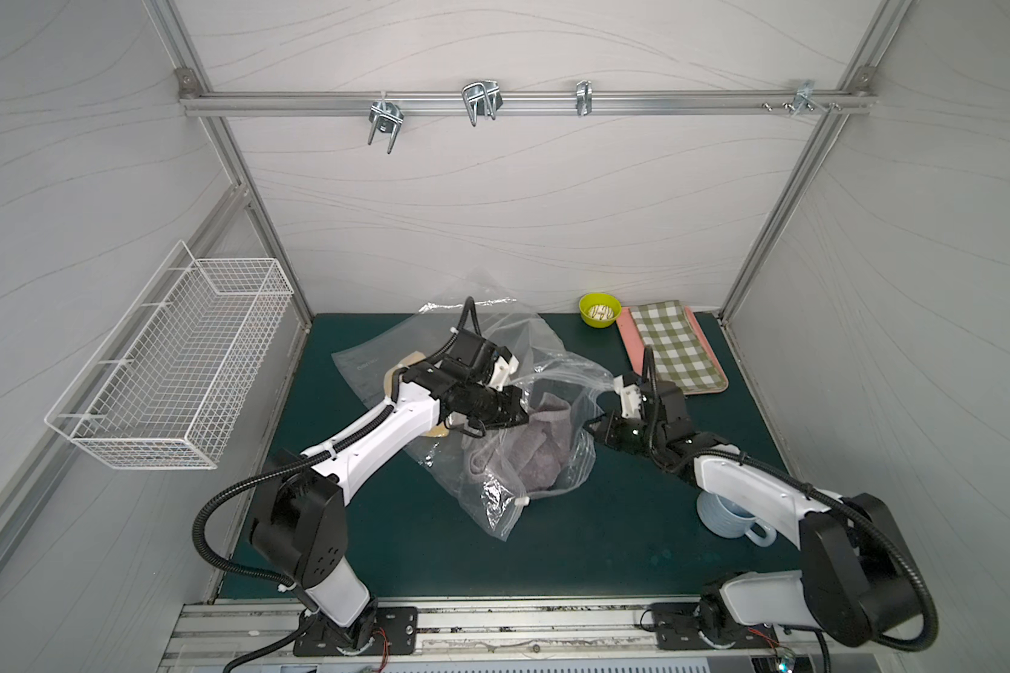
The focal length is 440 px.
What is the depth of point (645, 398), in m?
0.712
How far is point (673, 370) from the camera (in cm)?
111.2
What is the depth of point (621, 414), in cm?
80.5
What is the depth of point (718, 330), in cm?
122.3
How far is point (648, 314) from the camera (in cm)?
123.7
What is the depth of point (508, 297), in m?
1.236
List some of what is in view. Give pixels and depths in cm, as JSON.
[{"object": "green small bowl", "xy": [598, 309], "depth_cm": 121.3}]
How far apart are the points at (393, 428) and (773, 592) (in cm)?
51.9
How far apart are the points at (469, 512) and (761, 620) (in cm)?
47.7
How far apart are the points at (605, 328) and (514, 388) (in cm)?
54.0
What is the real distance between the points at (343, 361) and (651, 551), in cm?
82.0
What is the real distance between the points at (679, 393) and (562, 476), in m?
0.303
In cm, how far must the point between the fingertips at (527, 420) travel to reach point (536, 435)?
4.8
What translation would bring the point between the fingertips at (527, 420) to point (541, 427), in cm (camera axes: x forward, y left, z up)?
4.0, -3.0, -1.9
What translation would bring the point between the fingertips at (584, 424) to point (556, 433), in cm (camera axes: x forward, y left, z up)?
-0.6, 5.7, -1.7
